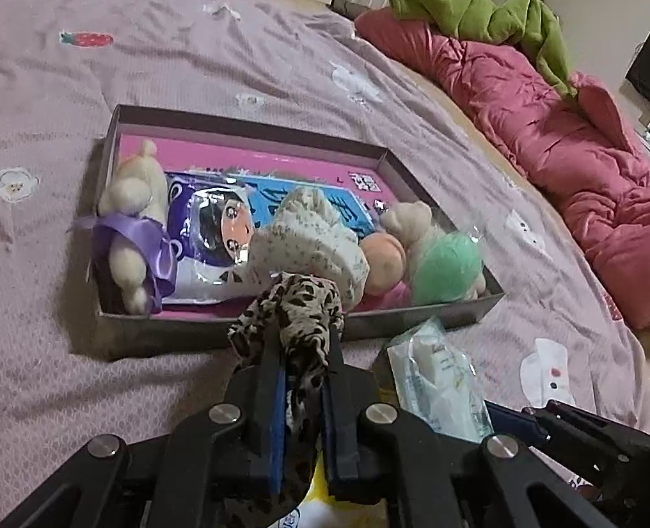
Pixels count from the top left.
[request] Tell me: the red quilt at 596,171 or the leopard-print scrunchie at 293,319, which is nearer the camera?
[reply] leopard-print scrunchie
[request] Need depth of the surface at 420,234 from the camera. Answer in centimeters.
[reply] 31
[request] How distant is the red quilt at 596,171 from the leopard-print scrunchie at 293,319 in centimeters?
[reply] 86
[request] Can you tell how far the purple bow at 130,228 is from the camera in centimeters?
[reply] 16
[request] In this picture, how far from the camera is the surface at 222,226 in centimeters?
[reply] 24
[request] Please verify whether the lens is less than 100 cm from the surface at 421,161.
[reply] yes
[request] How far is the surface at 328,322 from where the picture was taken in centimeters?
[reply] 12
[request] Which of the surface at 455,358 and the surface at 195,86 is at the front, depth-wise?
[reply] surface at 455,358
